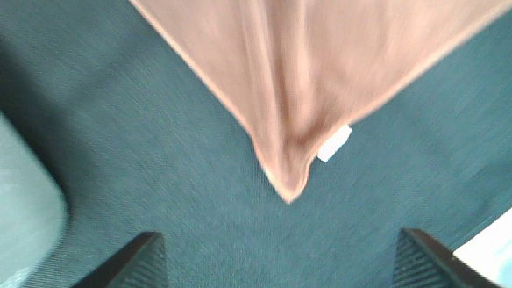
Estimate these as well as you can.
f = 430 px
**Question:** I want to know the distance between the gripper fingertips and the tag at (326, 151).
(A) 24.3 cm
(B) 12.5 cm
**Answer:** (A) 24.3 cm

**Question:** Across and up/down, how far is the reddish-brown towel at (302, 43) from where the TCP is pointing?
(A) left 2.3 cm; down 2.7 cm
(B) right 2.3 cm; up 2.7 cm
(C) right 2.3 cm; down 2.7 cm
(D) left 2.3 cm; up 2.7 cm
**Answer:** (B) right 2.3 cm; up 2.7 cm

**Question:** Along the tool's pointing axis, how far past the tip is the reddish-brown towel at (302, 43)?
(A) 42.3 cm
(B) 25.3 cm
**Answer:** (B) 25.3 cm

